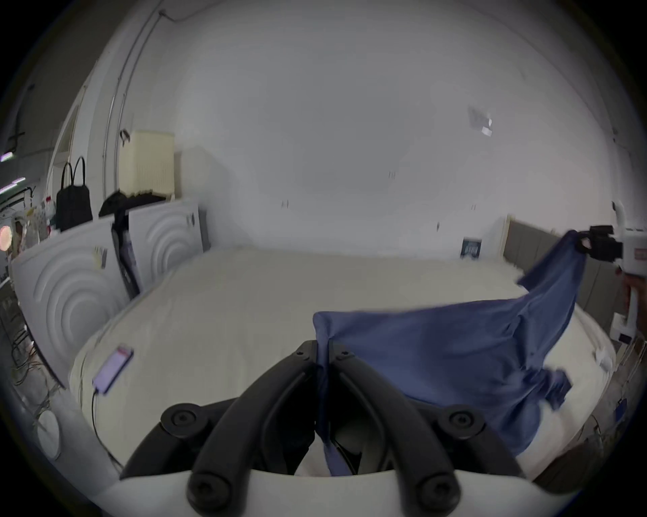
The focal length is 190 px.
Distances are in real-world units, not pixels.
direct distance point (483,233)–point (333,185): 1.113 m
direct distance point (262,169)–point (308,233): 0.511 m
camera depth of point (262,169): 1.081 m
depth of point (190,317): 0.454 m
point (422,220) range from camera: 1.081 m
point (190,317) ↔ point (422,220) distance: 1.256 m
